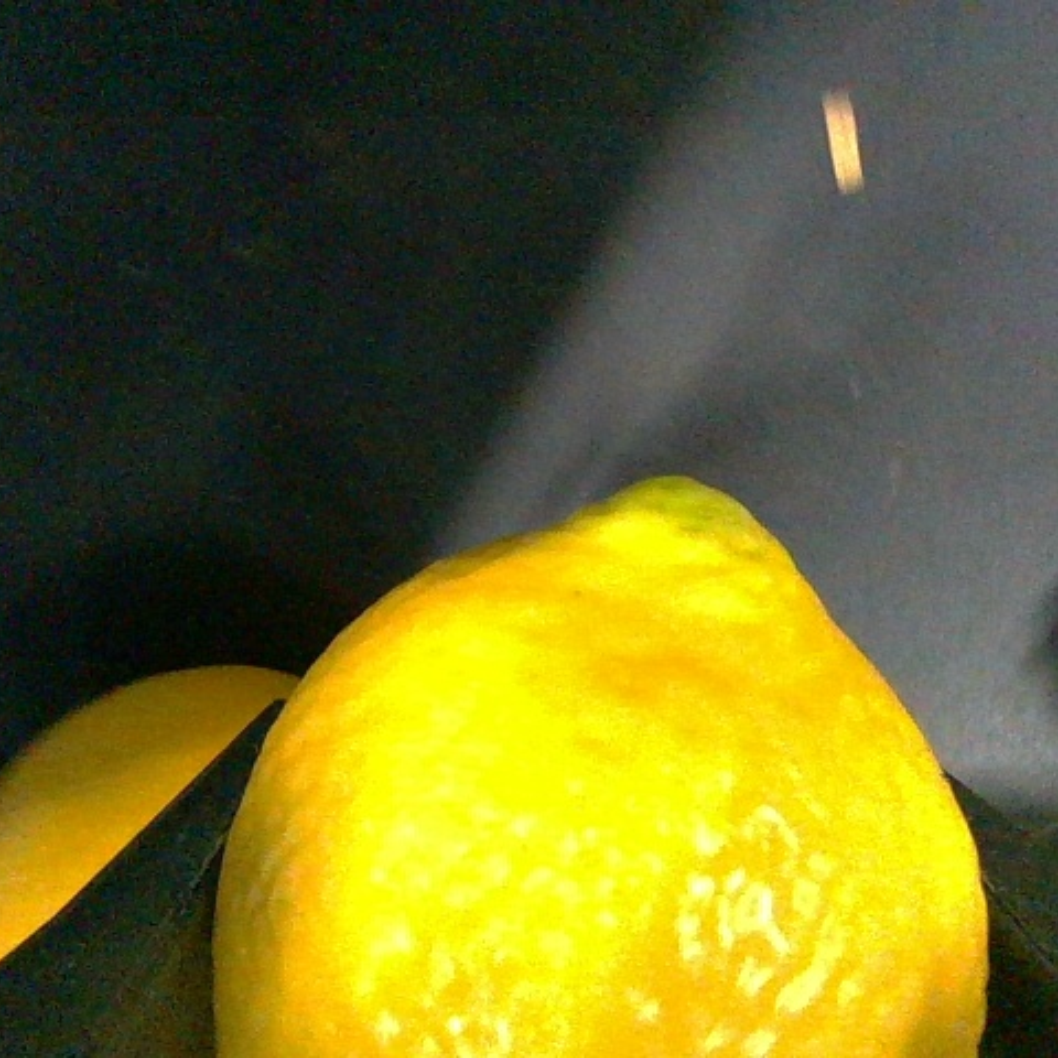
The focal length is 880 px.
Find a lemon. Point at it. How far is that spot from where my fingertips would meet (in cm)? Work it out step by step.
Where the fingertips would meet: at (563, 737), depth ≈ 10.0 cm
Lemon: at (594, 799), depth ≈ 5.8 cm
Forward = object depth - fingertip depth = 5.8 - 10.0 = -4.2 cm
Right of the fingertips ≈ -0.1 cm
Down from the fingertips ≈ -0.5 cm
Total distance = √(forward² + right² + down²) = √((-4.2)² + (-0.1)² + (-0.5)²) = 4.2 cm
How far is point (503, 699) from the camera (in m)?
0.062
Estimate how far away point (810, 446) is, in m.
0.167
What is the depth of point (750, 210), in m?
0.161
